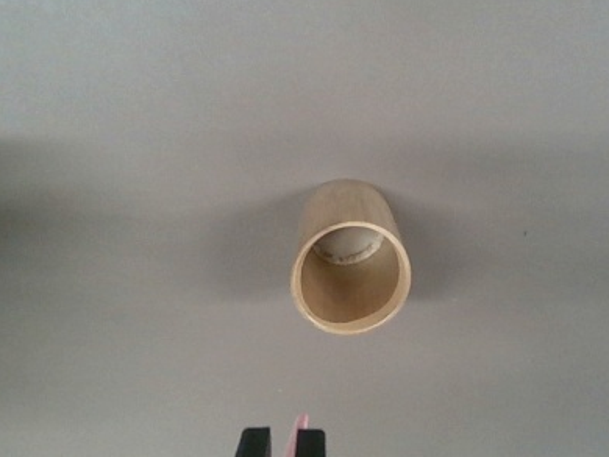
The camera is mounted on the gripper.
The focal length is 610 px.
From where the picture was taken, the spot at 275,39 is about 476 millimetres away.
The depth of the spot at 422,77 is 479 millimetres.
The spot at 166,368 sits 568 millimetres from the camera.
